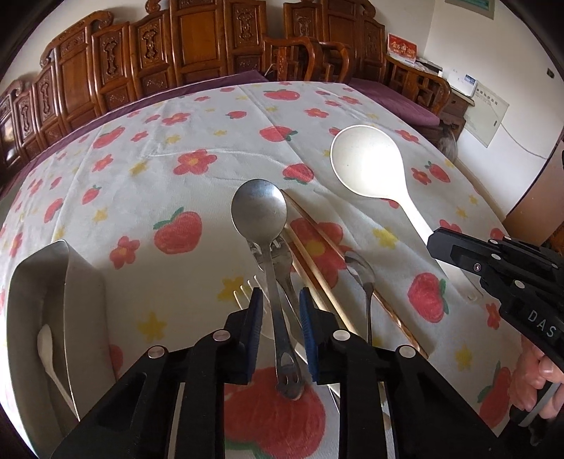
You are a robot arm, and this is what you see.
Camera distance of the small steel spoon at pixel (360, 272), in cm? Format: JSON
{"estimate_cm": 17.2}
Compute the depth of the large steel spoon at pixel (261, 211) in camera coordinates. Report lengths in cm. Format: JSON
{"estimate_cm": 16.2}
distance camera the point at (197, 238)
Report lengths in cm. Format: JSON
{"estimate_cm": 18.1}
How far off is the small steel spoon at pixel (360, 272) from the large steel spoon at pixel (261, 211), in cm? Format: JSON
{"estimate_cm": 9.5}
